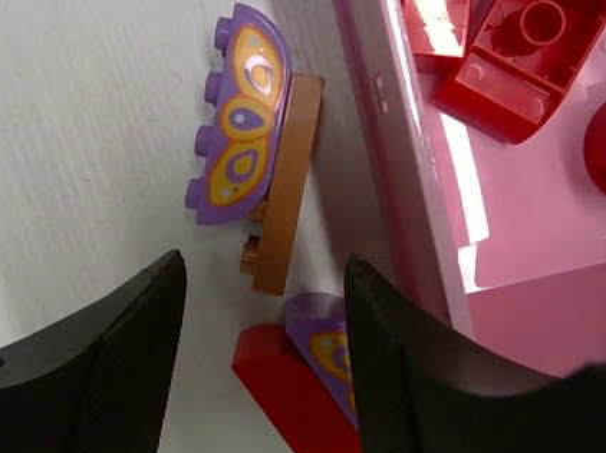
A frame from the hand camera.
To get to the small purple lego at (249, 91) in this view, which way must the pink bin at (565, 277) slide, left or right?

left

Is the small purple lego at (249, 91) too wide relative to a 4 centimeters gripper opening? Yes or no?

no

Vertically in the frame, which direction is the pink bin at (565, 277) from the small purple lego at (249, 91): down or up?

down

